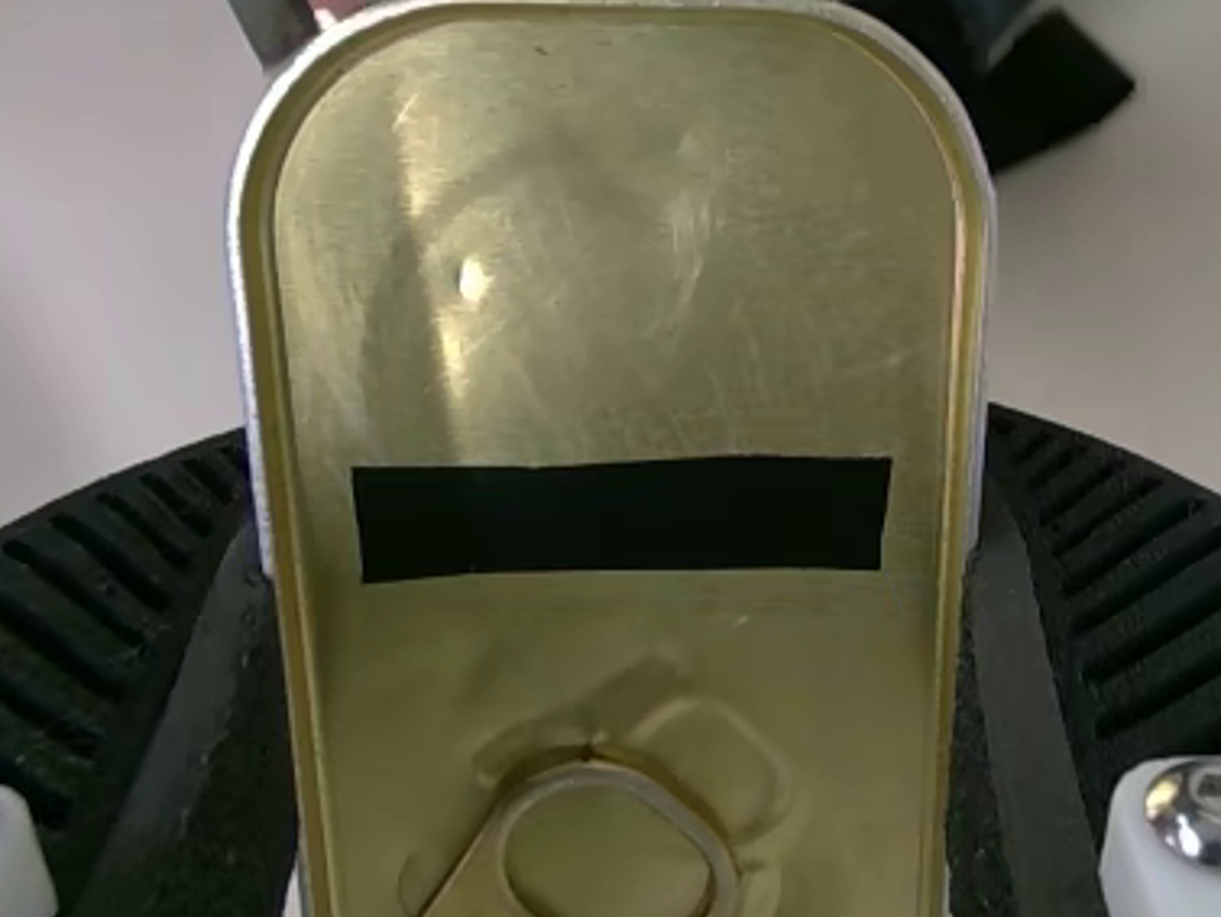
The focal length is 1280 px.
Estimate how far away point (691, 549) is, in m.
0.096
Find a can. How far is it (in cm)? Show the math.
Location: (610, 273)
Edges: (270, 560), (963, 560)
Apparent size = 963 - 270 = 693 px
Real size ~ 5.2 cm
Depth = focal length * real size / apparent size = 1280 * 5.2 / 693 = 9.6 cm
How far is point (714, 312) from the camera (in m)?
0.093
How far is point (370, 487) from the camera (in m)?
0.094
